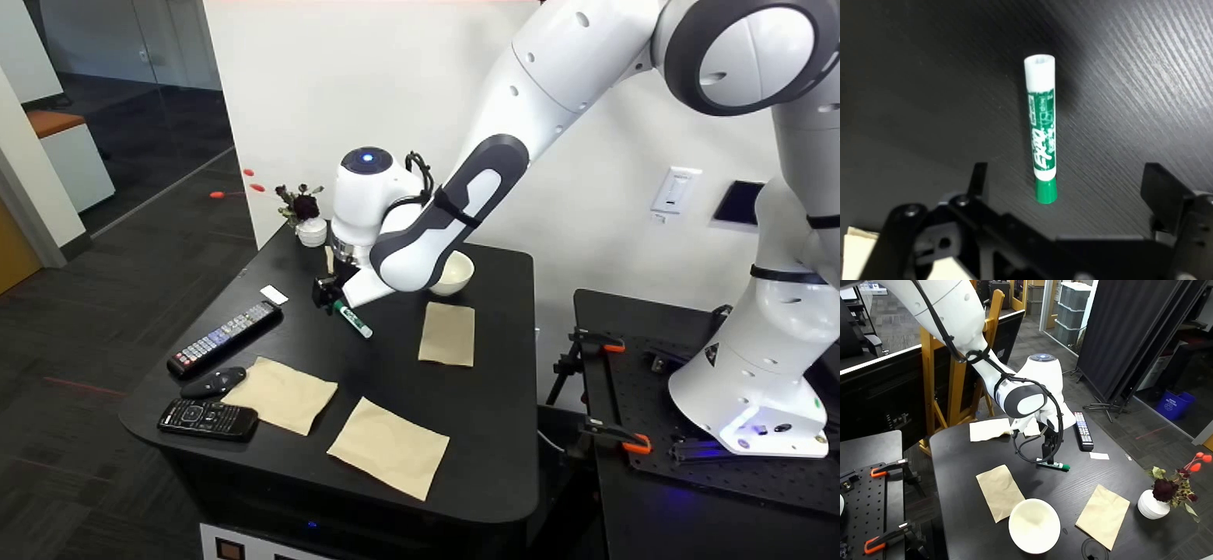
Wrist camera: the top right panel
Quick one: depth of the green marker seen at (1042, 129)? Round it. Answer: Its depth is about 19cm.
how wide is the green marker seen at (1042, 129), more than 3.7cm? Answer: no
